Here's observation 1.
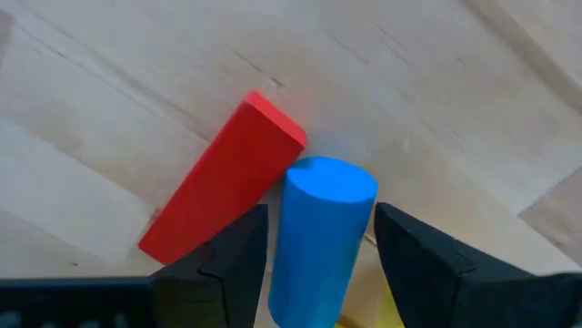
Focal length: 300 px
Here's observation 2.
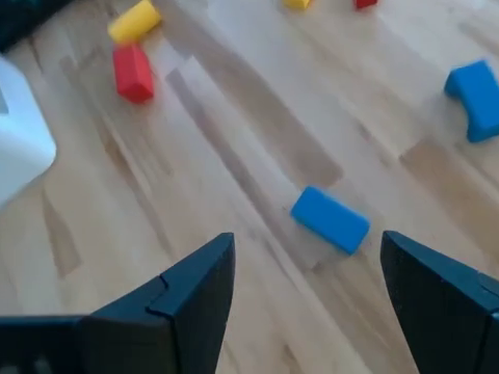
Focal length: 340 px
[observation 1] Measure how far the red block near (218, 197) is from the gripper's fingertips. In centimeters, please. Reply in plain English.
The gap from the gripper tips to the red block near (218, 197) is around 3.9 cm.
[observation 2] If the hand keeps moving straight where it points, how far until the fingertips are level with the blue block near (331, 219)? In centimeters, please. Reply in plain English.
The forward distance from the fingertips along the gripper's pointing direction to the blue block near (331, 219) is 15.4 cm.
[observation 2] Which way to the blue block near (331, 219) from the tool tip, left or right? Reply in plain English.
Horizontally, the blue block near (331, 219) is offset from the gripper to the right.
